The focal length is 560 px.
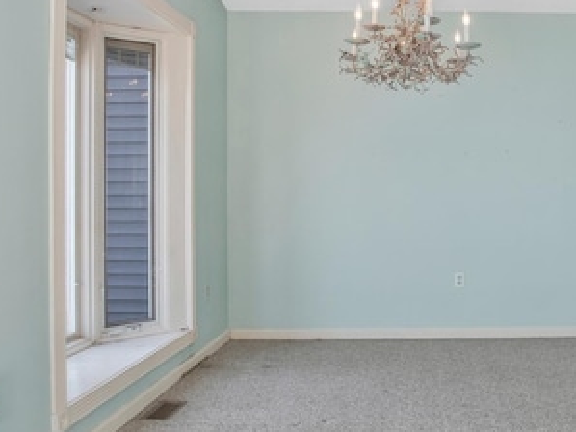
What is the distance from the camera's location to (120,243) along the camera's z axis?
12.4 feet

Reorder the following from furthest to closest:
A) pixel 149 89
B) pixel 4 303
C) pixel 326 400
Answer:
1. pixel 149 89
2. pixel 326 400
3. pixel 4 303

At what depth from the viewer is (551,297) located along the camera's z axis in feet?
13.1

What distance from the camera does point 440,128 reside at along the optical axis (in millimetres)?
4057

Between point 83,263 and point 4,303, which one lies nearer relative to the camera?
point 4,303

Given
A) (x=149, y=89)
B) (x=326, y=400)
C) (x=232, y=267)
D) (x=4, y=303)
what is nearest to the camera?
(x=4, y=303)

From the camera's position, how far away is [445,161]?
4.07 meters

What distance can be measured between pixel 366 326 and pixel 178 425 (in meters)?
1.72

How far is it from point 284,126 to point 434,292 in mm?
1702

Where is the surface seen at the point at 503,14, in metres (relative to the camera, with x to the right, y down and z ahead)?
(1.63, -1.53, 3.92)

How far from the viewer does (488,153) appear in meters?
4.00

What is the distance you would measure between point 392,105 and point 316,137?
62 centimetres

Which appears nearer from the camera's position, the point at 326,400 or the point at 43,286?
the point at 43,286

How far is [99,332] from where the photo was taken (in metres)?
3.66

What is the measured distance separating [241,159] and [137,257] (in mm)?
1057

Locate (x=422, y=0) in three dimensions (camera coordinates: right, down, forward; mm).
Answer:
(647, -1038, 2556)

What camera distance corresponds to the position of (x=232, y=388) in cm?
343

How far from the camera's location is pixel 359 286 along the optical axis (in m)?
4.27

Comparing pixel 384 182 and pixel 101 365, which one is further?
pixel 384 182

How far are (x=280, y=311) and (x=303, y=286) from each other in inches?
10.2

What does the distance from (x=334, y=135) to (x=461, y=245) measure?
4.19 ft

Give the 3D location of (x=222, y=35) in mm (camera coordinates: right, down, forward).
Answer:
(-466, -1357, 4280)

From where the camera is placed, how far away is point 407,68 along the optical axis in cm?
266
